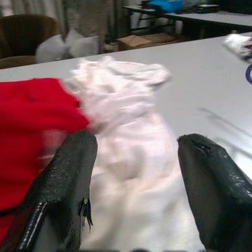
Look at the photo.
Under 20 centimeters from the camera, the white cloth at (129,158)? no
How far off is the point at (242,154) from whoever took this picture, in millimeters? 295 millimeters or so.
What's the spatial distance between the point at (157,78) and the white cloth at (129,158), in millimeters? Around 307 millimeters, point to point.
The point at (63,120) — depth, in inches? Depth: 9.3 inches.
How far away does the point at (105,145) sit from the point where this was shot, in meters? 0.270 meters from the camera.
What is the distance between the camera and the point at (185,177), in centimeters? About 9.5 centimeters from the camera.
